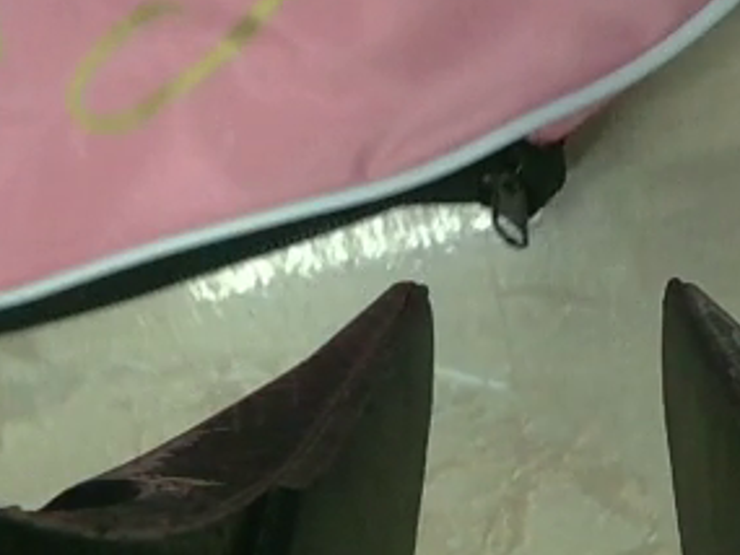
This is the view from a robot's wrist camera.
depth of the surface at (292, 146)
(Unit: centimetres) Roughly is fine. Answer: Roughly 18 cm from the viewpoint.
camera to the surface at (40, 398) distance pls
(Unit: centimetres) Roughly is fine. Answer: About 26 cm from the camera.
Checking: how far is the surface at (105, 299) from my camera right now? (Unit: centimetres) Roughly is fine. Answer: I'd say 24 cm.
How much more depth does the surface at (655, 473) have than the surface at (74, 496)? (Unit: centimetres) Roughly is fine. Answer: The gap is 13 cm.
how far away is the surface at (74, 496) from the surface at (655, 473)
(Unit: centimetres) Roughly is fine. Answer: The distance is about 15 cm.
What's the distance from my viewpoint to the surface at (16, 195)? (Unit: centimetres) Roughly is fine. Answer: It's roughly 20 cm from the lens.
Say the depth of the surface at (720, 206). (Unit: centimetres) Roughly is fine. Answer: 18 cm or so.
